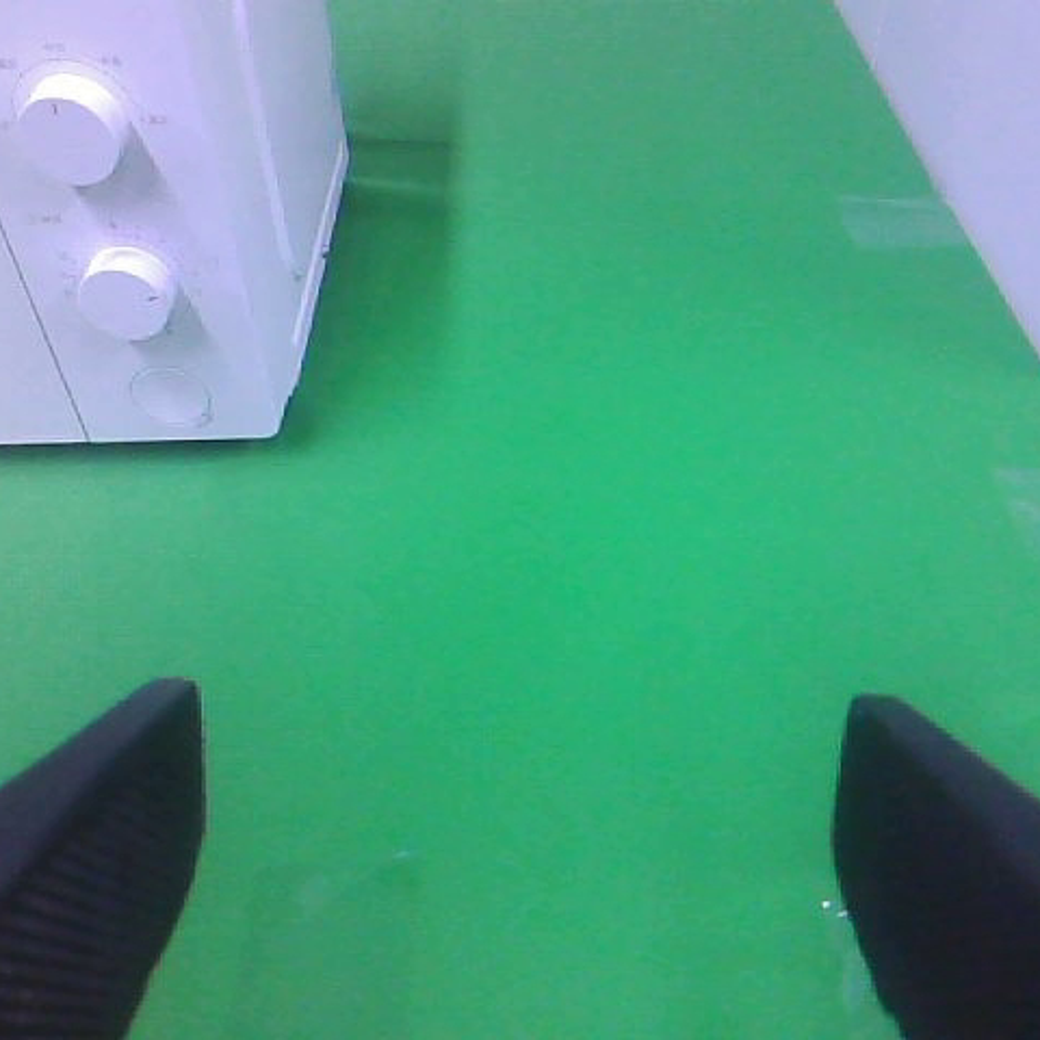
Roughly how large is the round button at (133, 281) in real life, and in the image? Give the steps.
True size ≈ 3.8 cm
Edge pixels: (108, 331), (148, 252)
Size in pixels = sqrt((148 - 108)^2 + (331 - 252)^2) = 89 px
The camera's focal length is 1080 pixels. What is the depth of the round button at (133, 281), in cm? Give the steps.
Depth = focal length * true size / size in pixels = 1080 * 3.8 / 89 = 46.1 cm
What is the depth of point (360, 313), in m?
0.625
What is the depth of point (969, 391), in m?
0.572
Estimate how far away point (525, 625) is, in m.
0.466
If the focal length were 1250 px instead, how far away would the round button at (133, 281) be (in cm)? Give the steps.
Depth = focal length * true size / size in pixels = 1250 * 3.8 / 89 = 53.4 cm
